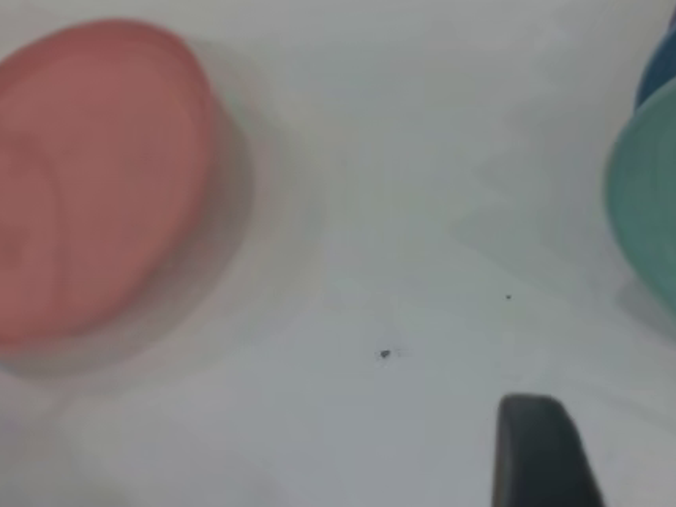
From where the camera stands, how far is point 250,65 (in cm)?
59.9

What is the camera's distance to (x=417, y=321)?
477 millimetres

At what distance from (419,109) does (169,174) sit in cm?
14.7

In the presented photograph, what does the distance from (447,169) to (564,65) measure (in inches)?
3.67

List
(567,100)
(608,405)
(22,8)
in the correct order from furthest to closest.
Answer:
1. (22,8)
2. (567,100)
3. (608,405)

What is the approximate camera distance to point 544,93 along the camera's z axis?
535mm

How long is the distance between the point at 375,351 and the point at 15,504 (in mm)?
191

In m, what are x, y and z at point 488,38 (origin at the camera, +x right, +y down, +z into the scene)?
(0.089, -0.127, 0.566)

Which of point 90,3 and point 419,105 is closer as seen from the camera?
point 419,105

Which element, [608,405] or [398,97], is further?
[398,97]

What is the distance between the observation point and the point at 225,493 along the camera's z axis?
0.452 m

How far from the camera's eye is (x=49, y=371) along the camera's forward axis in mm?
510

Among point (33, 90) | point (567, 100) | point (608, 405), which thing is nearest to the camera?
point (608, 405)

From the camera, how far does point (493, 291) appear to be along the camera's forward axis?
0.476m

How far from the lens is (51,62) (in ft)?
2.015

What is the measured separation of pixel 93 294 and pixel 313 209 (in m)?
0.127

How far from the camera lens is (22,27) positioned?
0.670 meters

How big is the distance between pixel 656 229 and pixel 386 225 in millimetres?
156

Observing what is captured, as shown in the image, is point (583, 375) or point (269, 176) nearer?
point (583, 375)

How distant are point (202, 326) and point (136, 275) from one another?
4.6cm

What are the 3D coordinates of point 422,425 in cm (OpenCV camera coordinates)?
(3.9, 7.9, 44.7)

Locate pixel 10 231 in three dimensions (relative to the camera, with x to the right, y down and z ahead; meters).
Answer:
(-0.189, -0.013, 0.553)

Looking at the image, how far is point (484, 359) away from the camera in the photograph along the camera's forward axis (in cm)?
45.9
